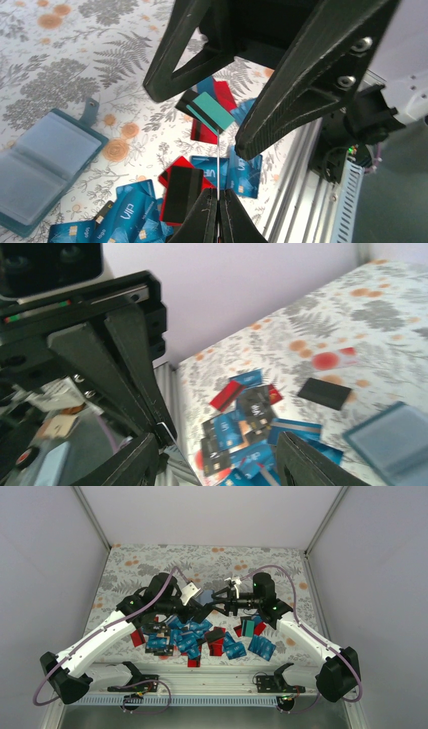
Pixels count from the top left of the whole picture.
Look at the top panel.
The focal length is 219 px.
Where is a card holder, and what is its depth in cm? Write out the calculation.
Position in the image: (45, 167)
Edge pixels: (19, 137), (73, 184)
Apparent size = sqrt((73 - 19)^2 + (184 - 137)^2) = 72 px
True size: about 10.4 cm
Distance from the camera = focal length * true size / apparent size = 219 * 10.4 / 72 = 31.6 cm
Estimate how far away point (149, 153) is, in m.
0.37
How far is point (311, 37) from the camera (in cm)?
7.9
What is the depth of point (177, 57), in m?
0.12
